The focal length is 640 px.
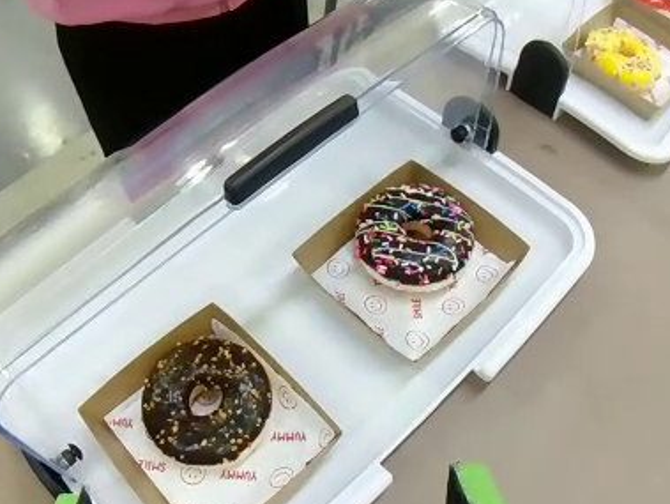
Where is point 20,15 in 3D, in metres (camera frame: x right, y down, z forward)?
(-1.246, -0.993, 2.262)

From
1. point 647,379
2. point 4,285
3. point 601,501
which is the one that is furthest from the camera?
point 647,379

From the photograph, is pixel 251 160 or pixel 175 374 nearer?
pixel 251 160

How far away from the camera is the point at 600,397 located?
466 millimetres

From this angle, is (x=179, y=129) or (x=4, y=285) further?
(x=179, y=129)

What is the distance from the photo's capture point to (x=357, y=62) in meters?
0.381

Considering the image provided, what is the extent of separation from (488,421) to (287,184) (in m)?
0.266

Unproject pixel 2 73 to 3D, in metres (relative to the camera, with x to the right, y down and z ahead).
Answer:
(-1.190, -0.676, 2.054)

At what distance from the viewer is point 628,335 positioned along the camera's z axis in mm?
495

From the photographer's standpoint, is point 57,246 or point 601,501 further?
point 601,501

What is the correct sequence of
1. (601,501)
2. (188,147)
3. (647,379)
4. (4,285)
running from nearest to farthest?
(4,285) → (188,147) → (601,501) → (647,379)

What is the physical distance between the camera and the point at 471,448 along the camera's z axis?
44.4 centimetres

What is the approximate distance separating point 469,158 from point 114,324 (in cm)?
33.8

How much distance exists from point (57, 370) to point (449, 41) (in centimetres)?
38.0

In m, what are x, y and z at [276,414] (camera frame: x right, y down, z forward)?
(-0.041, 0.116, 0.446)

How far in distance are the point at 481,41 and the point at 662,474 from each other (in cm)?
35.3

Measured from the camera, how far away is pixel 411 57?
39.2 centimetres

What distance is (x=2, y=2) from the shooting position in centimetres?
232.5

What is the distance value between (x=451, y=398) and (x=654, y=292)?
0.216m

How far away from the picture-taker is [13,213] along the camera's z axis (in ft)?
5.499

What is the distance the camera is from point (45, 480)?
0.380 meters

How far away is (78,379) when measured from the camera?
0.459m

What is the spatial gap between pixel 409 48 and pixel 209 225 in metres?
0.175
